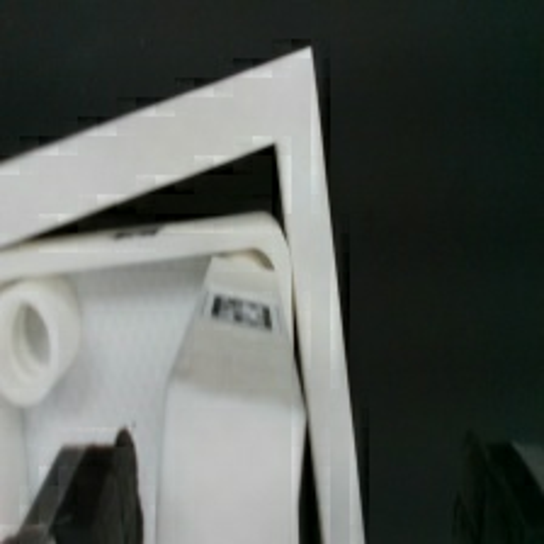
Need depth of the spot at pixel (x=3, y=501) from the camera.
A. 14.2 centimeters B. 30.4 centimeters C. 20.8 centimeters
C
Need depth of the spot at pixel (x=404, y=440) from the camera.
A. 32.9 centimeters B. 15.4 centimeters C. 22.5 centimeters
C
Need depth of the spot at pixel (x=246, y=151) from the camera.
A. 11.1 centimeters B. 17.7 centimeters
B
